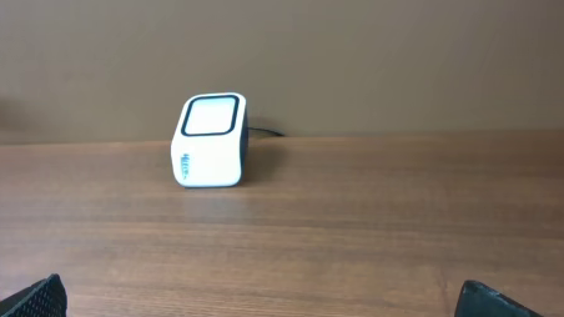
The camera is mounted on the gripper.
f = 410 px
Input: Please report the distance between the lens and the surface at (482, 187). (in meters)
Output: 0.47 meters.
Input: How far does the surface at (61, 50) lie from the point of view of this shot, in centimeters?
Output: 62 centimeters.
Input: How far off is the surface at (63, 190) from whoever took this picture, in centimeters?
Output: 55 centimeters.
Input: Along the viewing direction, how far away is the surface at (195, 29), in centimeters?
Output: 58 centimeters.
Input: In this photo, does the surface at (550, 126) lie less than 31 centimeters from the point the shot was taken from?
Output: No.
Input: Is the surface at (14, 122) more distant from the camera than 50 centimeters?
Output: Yes.
